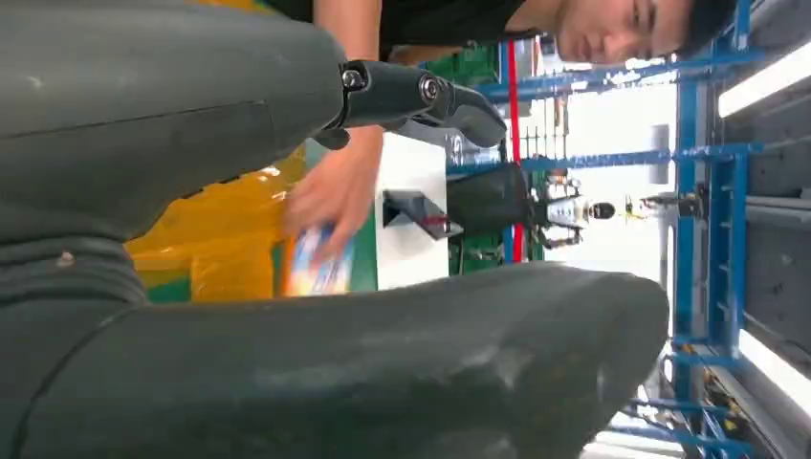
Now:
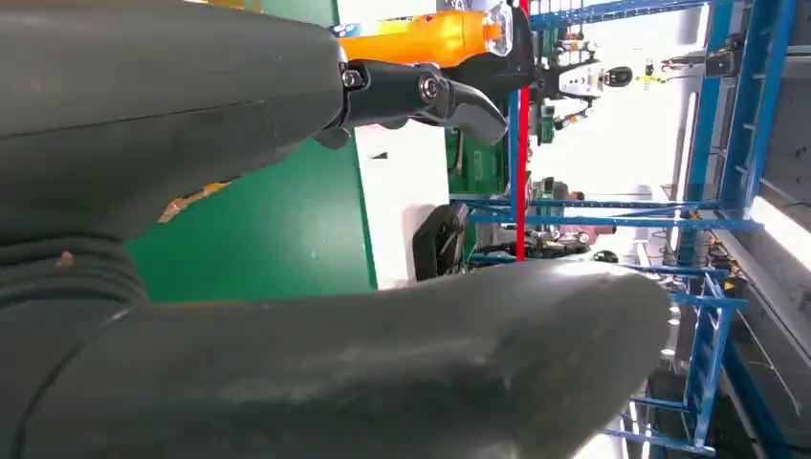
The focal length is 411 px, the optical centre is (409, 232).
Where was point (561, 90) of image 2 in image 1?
[550, 219]
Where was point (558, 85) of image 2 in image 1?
[547, 215]
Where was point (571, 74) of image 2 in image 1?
[558, 205]
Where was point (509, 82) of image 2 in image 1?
[503, 216]
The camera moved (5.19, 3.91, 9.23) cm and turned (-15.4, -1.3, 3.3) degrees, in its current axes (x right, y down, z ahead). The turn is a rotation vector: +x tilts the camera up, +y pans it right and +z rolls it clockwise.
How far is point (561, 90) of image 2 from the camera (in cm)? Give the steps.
Same point in image 1: (550, 219)
Lens distortion: small
With the camera's turn undone = (550, 219) rotated by (15.4, 1.3, -3.3) degrees = (563, 95)
Shift in y = 95 - 90 = 5 px, too small to triangulate
Depth by eye ≈ 375.2 cm
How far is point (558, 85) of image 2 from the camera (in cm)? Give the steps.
Same point in image 1: (547, 215)
Lens distortion: small
With the camera's turn undone = (547, 215) rotated by (15.4, 1.3, -3.3) degrees = (560, 91)
Shift in y = 91 - 85 = 6 px, too small to triangulate
Depth by eye ≈ 375.7 cm
